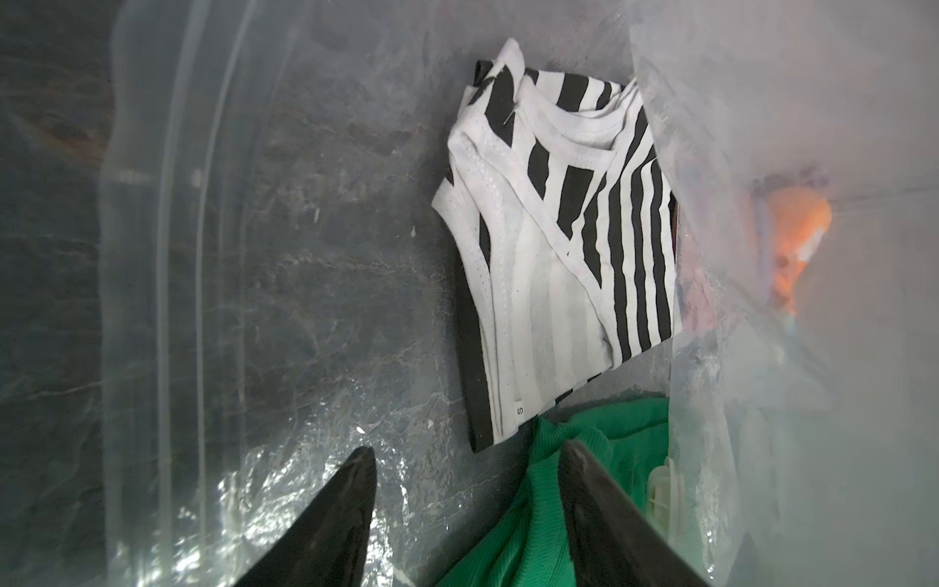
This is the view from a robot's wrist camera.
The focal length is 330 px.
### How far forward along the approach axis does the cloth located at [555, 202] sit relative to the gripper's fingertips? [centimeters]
Roughly 12.4 centimeters ahead of the tips.

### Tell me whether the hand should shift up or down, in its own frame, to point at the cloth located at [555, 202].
Move up.

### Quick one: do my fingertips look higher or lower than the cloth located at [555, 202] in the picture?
In the picture, the fingertips appear lower than the cloth located at [555, 202].

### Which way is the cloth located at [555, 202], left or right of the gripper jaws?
Looks like right.

